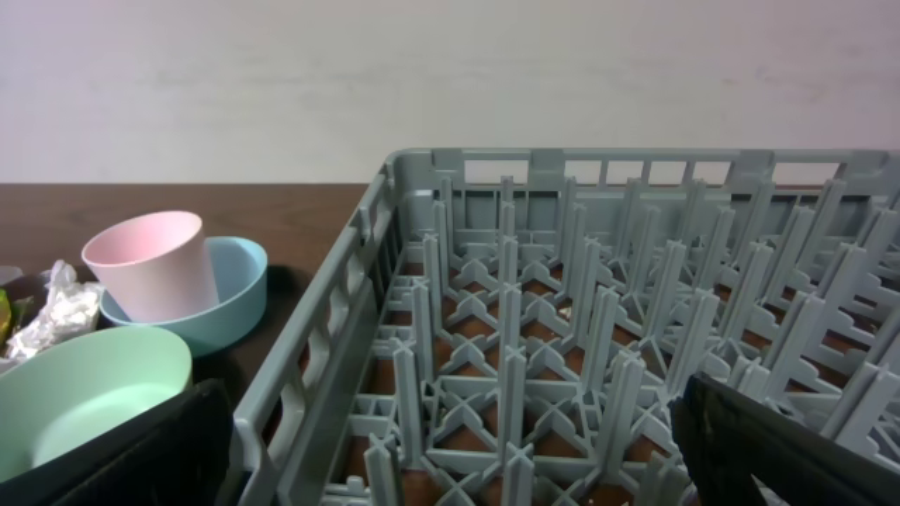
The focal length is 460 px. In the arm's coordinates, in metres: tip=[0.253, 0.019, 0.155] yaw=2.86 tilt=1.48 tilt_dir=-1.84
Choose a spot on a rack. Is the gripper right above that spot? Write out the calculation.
Rack: at (564, 323)
Going straight down, the gripper lands: below the image
Error right in the image ≈ 0.081 m
Error up in the image ≈ 0.211 m
Image right, in the arm's axes = (cos(yaw), sin(yaw)) = (cos(2.86), sin(2.86)) = (-0.961, 0.278)
Image up, in the arm's axes = (-sin(yaw), cos(yaw)) = (-0.278, -0.961)
Move = error right × image right + error up × image up = 0.081 × (-0.961, 0.278) + 0.211 × (-0.278, -0.961) = (-0.136, -0.180) m
Target = tip + move = (0.253, 0.019) + (-0.136, -0.180) = (0.117, -0.161) m
Length of the move = √((-0.136)² + (-0.180)²) = 0.226 m
Lined up (within 0.02 m)? 0.226 ≥ 0.02, so no
